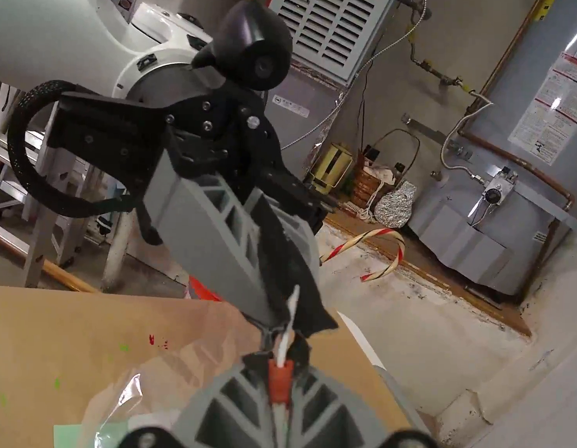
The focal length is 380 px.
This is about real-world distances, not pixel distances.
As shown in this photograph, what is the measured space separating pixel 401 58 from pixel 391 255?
1.009m

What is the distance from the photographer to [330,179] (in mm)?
1694

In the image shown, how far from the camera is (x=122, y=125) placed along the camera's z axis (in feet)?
0.545

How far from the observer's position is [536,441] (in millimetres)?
1214

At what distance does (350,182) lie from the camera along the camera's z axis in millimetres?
1787

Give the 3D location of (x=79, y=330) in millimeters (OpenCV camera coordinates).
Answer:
(-210, 104, 353)

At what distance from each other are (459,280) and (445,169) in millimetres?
486

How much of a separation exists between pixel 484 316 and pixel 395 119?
3.409ft

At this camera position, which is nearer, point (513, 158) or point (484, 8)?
point (513, 158)

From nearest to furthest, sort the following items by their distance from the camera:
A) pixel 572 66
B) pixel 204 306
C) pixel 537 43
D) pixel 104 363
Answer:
pixel 104 363
pixel 204 306
pixel 572 66
pixel 537 43

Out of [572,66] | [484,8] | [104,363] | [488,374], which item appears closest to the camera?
[104,363]

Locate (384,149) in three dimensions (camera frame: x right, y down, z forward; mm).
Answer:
(480, -377, 1922)

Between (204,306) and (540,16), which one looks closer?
(204,306)

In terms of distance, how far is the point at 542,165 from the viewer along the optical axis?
4.546ft

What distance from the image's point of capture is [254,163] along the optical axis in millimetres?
201

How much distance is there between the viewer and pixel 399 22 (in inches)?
68.39

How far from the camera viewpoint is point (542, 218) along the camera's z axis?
1434 millimetres

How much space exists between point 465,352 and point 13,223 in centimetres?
201.3

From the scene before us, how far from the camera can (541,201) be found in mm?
1378

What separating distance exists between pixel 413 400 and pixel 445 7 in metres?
1.868

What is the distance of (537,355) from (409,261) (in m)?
0.678

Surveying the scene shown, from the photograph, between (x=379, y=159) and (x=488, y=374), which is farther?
(x=379, y=159)

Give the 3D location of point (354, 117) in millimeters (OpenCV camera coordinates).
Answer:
(329, -533, 1910)
